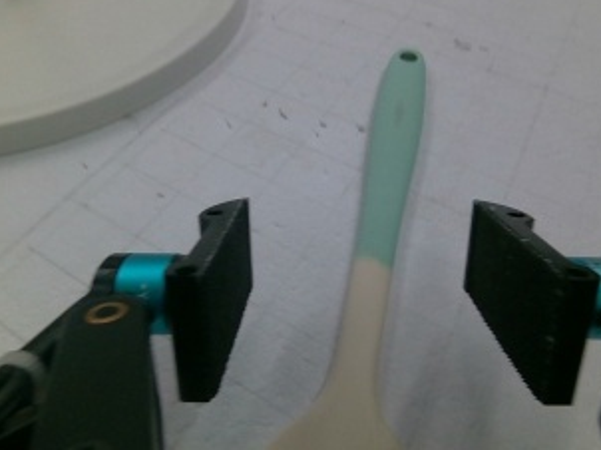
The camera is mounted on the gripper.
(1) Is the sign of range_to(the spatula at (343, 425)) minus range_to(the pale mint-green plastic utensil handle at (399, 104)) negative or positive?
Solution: negative
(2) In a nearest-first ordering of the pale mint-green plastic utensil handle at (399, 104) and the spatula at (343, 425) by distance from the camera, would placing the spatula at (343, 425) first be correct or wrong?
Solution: correct
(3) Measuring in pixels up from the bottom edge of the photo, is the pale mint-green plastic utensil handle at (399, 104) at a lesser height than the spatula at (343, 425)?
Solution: no
